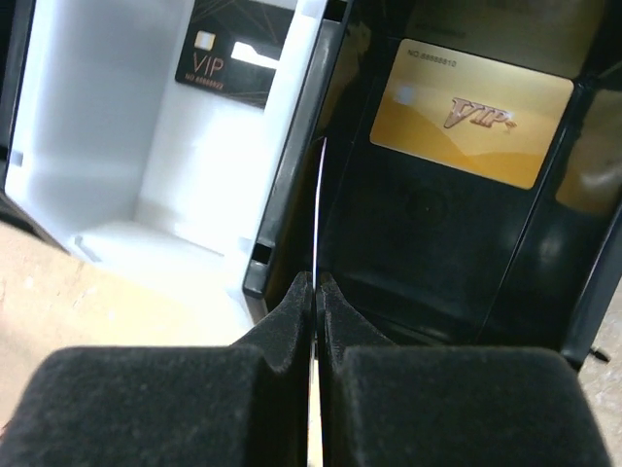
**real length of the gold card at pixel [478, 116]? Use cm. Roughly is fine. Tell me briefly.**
Probably 9 cm.

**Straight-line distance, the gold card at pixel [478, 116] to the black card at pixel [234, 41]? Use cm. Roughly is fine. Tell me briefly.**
About 14 cm, straight-line.

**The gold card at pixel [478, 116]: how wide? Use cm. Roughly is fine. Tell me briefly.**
5 cm wide.

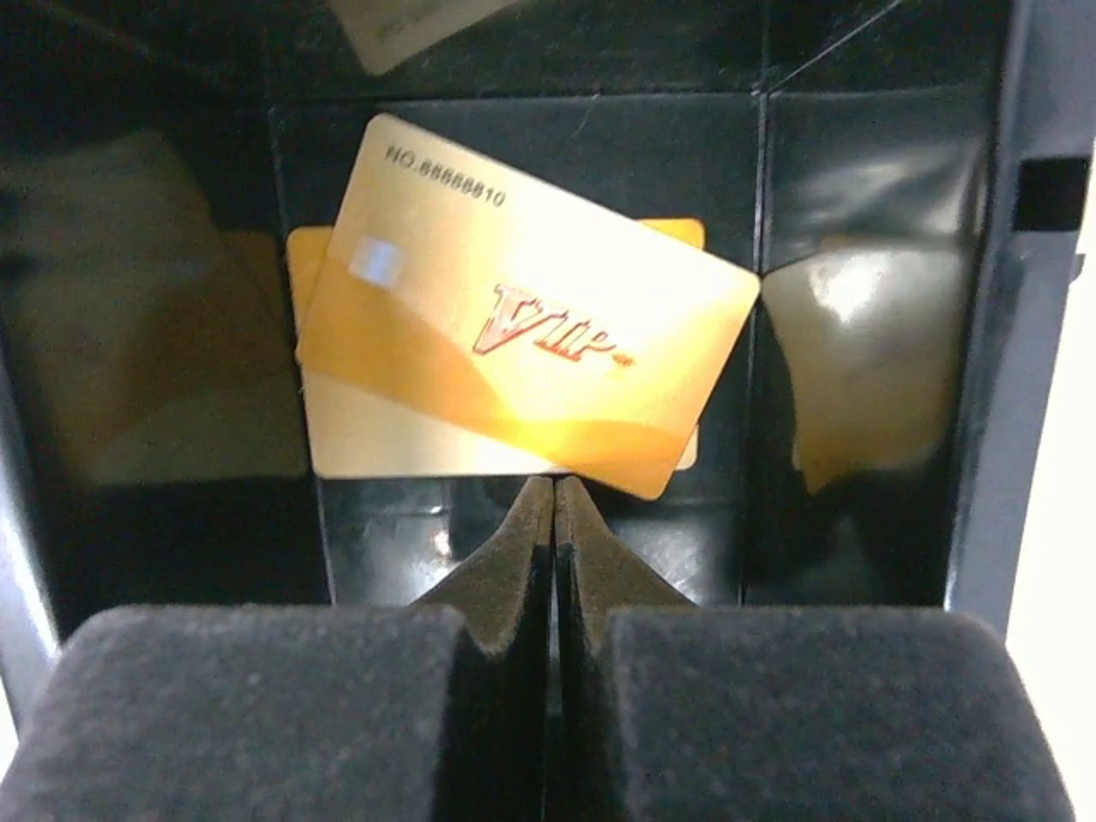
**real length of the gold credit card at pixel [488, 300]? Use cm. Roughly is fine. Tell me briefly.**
Probably 8 cm.

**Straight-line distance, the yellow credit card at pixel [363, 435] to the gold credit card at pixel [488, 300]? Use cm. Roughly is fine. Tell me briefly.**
About 4 cm, straight-line.

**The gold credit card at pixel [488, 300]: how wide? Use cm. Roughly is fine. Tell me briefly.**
5 cm wide.

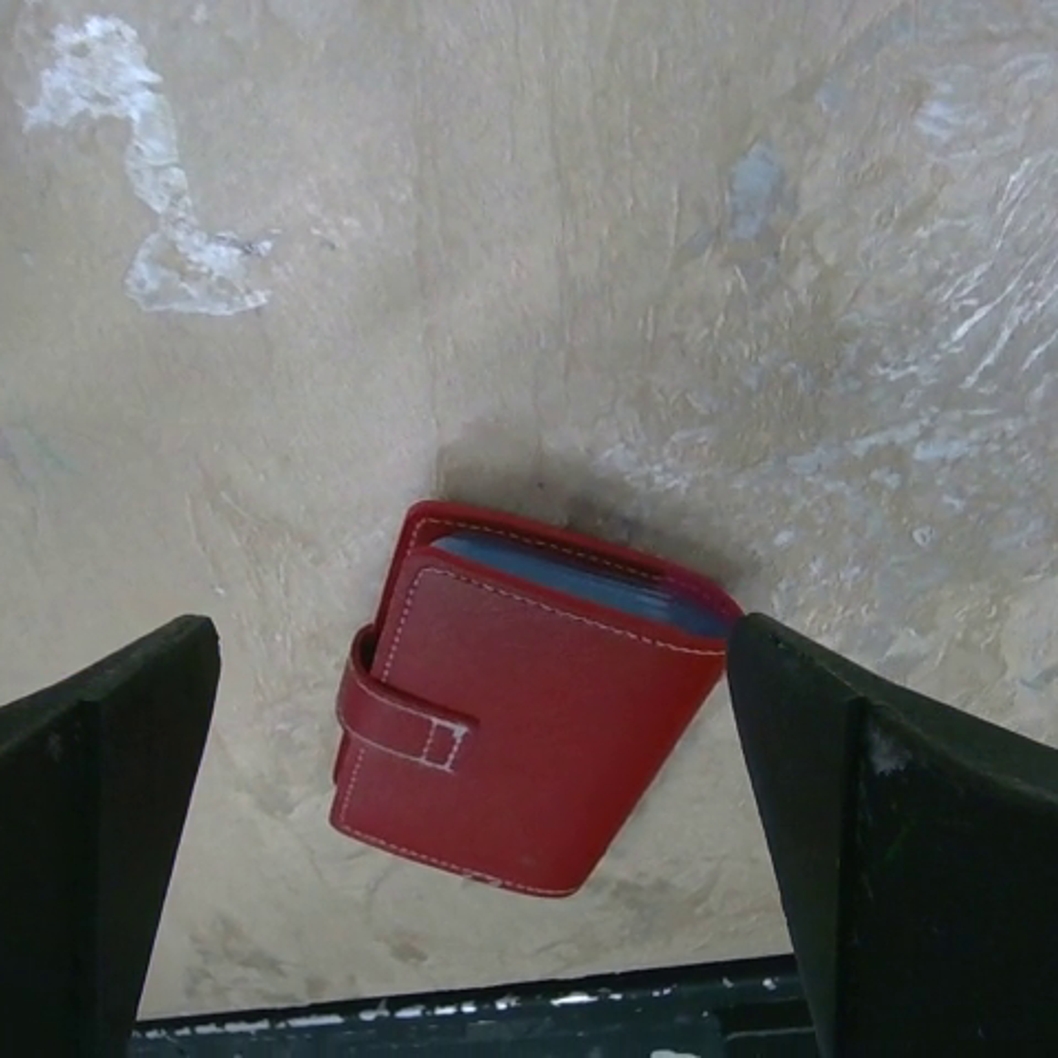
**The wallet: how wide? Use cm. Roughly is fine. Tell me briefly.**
8 cm wide.

